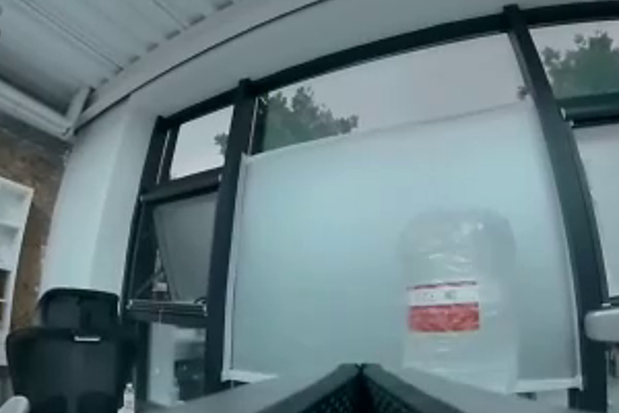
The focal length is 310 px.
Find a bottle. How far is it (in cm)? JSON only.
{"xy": [459, 257], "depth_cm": 61.9}
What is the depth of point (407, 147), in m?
1.430
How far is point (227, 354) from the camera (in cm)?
146.2
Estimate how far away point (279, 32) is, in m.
1.540
